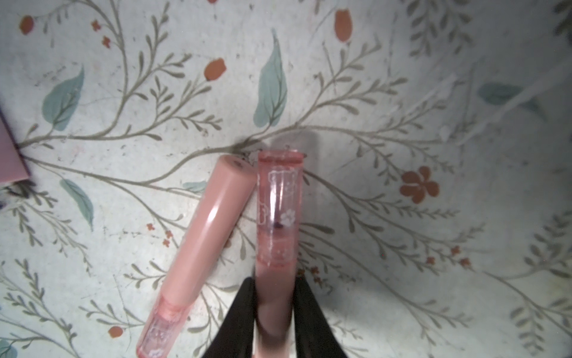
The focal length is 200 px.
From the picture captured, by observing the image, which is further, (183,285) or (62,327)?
(62,327)

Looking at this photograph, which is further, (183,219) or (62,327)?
(62,327)

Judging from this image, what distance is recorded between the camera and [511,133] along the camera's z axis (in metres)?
0.073

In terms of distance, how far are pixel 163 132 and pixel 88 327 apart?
0.123 meters

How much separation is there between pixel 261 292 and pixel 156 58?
0.097 metres

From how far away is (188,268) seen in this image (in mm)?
83

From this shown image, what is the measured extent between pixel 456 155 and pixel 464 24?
4.2 centimetres

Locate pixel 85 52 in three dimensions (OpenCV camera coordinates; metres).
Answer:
(-0.081, -0.048, 0.084)

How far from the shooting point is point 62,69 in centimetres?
8.6

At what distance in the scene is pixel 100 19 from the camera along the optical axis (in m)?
0.080

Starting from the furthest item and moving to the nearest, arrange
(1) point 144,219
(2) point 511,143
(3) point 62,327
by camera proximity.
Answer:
(3) point 62,327 > (1) point 144,219 > (2) point 511,143

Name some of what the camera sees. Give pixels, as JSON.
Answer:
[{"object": "clear pink lipstick", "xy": [278, 223]}]

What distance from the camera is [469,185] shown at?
7.8cm

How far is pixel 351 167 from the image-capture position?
0.082 meters

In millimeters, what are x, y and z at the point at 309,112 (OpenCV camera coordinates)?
(13, -23, 79)

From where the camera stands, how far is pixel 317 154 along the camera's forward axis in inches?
3.24

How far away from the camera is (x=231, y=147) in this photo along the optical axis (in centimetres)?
8.6

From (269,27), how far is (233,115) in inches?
1.30
